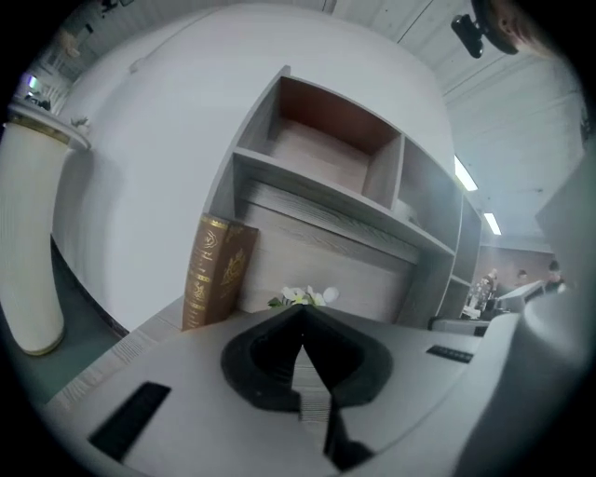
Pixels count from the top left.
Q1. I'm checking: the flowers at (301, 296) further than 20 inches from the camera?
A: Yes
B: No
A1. B

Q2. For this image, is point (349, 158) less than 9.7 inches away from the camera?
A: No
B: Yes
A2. A

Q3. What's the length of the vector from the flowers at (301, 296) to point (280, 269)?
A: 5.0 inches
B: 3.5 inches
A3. A

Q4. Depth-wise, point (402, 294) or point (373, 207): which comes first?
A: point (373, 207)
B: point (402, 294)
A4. A

